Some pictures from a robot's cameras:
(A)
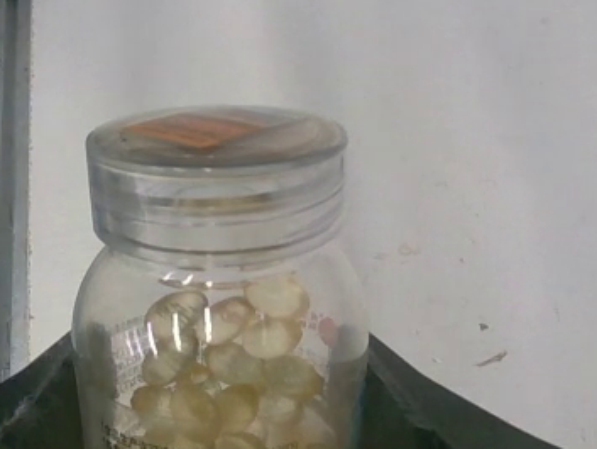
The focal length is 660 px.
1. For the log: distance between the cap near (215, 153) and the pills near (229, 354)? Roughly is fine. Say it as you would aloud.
Three centimetres.
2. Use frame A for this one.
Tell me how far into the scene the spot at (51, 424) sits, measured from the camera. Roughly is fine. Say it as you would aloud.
Nine centimetres.
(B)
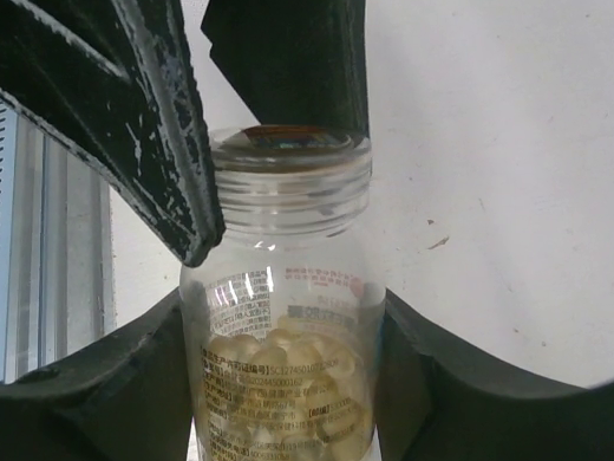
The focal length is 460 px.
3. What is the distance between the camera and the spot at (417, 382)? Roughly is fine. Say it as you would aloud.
Nine centimetres.
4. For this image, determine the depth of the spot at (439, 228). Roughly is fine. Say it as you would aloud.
Thirty-one centimetres.
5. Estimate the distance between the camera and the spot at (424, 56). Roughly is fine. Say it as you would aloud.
Thirty-seven centimetres.
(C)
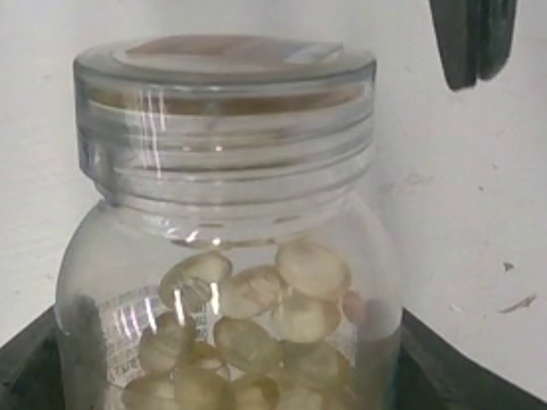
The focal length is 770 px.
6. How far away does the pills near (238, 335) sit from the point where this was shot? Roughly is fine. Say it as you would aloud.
Nine centimetres.
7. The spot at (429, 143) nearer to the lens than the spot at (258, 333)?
No.
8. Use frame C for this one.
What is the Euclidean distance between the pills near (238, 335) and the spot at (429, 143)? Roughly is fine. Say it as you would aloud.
Twenty-six centimetres.
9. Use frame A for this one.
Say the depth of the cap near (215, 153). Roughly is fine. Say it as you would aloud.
Nine centimetres.
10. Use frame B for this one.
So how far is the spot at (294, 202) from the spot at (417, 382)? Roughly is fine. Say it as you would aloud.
Four centimetres.
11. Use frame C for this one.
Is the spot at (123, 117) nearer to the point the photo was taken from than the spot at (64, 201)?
Yes.
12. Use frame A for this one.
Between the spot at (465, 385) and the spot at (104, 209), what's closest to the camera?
The spot at (104, 209).
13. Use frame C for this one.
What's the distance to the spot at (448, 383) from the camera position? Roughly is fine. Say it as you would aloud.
Ten centimetres.
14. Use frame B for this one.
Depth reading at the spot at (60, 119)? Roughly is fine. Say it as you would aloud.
Ten centimetres.
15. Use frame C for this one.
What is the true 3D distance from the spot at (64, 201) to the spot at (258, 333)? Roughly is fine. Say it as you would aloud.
Twenty-seven centimetres.
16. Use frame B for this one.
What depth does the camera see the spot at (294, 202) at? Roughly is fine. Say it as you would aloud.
Nine centimetres.
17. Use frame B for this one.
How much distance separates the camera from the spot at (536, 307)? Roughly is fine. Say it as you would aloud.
Twenty-nine centimetres.
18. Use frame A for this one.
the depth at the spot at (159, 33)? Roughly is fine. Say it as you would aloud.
Forty centimetres.
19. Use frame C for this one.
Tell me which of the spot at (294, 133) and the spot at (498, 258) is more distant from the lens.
The spot at (498, 258).
